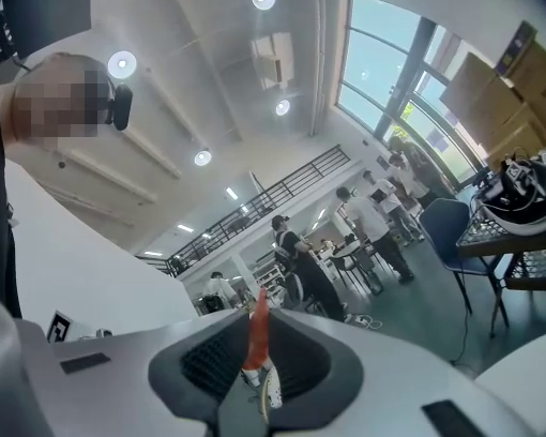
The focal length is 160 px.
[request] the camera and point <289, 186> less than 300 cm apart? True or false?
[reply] false
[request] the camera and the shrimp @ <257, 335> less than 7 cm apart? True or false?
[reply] false
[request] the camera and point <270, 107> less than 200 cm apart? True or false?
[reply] false
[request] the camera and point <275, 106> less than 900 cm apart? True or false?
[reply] true
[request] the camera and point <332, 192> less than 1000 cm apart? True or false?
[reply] true
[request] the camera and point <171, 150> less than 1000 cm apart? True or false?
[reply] true
